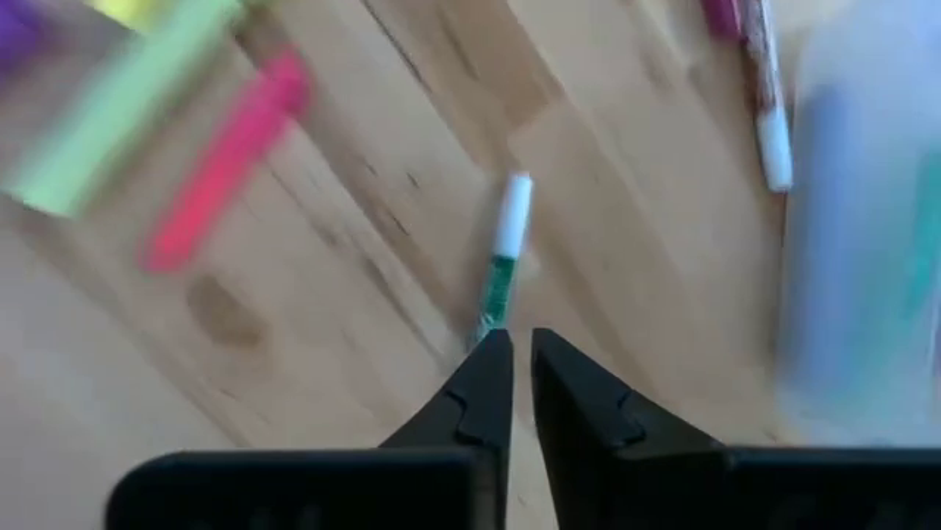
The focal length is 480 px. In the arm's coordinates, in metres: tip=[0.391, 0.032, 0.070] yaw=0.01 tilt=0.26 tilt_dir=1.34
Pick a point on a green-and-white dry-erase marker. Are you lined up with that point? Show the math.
Green-and-white dry-erase marker: at (515, 212)
Going straight down, the gripper lands at: (496, 296)
Offset right in the image ≈ 0.006 m
Offset up in the image ≈ 0.031 m
Image right, in the arm's axes = (cos(yaw), sin(yaw)) = (cos(0.01), sin(0.01)) = (1.000, 0.010)
Image up, in the arm's axes = (-sin(yaw), cos(yaw)) = (-0.010, 1.000)
Move = offset right · image right + offset up · image up = 0.006 · (1.000, 0.010) + 0.031 · (-0.010, 1.000) = (0.006, 0.031) m
Goal = tip + move = (0.391, 0.032) + (0.006, 0.031) = (0.397, 0.063) m
Length of the move = √(0.006² + 0.031²) = 0.032 m
Lined up (within 0.02 m)? 0.032 ≥ 0.02, so no
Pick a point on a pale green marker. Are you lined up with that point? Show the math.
Pale green marker: at (61, 175)
Going straight down, the gripper lands at: (496, 296)
Offset right in the image ≈ -0.140 m
Offset up in the image ≈ 0.041 m
Image right, in the arm's axes = (cos(yaw), sin(yaw)) = (cos(0.01), sin(0.01)) = (1.000, 0.010)
Image up, in the arm's axes = (-sin(yaw), cos(yaw)) = (-0.010, 1.000)
Move = offset right · image right + offset up · image up = -0.140 · (1.000, 0.010) + 0.041 · (-0.010, 1.000) = (-0.140, 0.040) m
Goal = tip + move = (0.391, 0.032) + (-0.140, 0.040) = (0.251, 0.072) m
Length of the move = √((-0.140)² + 0.040²) = 0.146 m
Lined up (within 0.02 m)? 0.146 ≥ 0.02, so no
